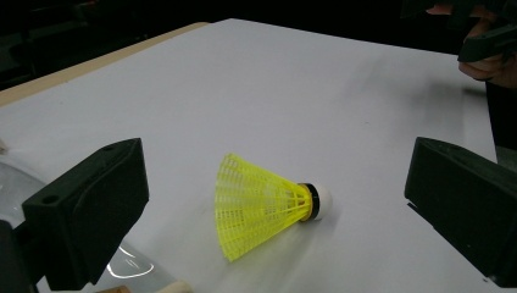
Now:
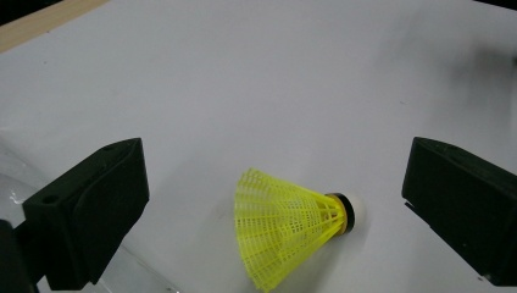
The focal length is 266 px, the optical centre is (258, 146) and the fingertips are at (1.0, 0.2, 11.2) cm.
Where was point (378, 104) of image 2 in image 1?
[346, 125]
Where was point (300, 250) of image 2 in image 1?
[268, 228]
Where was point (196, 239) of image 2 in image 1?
[180, 229]
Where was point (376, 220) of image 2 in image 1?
[345, 212]
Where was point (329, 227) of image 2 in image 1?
[296, 212]
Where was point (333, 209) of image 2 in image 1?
[301, 198]
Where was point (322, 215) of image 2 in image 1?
[291, 201]
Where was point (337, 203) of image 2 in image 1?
[306, 192]
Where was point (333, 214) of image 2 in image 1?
[301, 202]
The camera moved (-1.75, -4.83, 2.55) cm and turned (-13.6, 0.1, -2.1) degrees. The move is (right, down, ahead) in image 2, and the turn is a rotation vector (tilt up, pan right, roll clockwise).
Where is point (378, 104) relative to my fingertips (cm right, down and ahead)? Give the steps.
In image 1: (346, 125)
Lens distortion: small
Corrected for the turn = (346, 125) rotated by (13.6, -0.1, 2.1) degrees = (352, 63)
Parallax in y = 63 - 104 = -41 px
Pixels from centre = 63 - 146 = -83 px
Depth = (focal length * move down - pixels from centre * move ahead) / parallax = (266 * (-4.83) - (-83) * 2.55) / (-41) = (-1284.78 - (-211.65)) / (-41) = -1073.13 / (-41) = 26.2 cm
Right of the camera = (x - centre x) * depth / focal length = (378 - 258) * 26.2 / 266 = 11.8 cm
Down from the camera = (y - centre y) * depth / focal length = (104 - 146) * 26.2 / 266 = -4.1 cm
From the fingertips = (right, down, depth) - fingertips = (11.8, -4.1, 26.2) - (1.0, 0.2, 11.2) = (10.8, -4.3, 15.0) cm
Between the fingers? no
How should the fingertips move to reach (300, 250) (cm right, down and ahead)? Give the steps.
In image 1: (268, 228)
Lens distortion: small
Corrected for the turn = (268, 228) rotated by (13.6, -0.1, 2.1) degrees = (265, 163)
Parallax in y = 163 - 250 = -87 px
Pixels from centre = 163 - 146 = 17 px
Depth = (focal length * move down - pixels from centre * move ahead) / parallax = (266 * (-4.83) - 17 * 2.55) / (-87) = (-1284.78 - 43.35) / (-87) = -1328.13 / (-87) = 15.3 cm
Right of the camera = (x - centre x) * depth / focal length = (300 - 258) * 15.3 / 266 = 2.4 cm
Down from the camera = (y - centre y) * depth / focal length = (250 - 146) * 15.3 / 266 = 6.0 cm
From the fingertips = (right, down, depth) - fingertips = (2.4, 6.0, 15.3) - (1.0, 0.2, 11.2) = (1.4, 5.8, 4.1) cm
Between the fingers? no
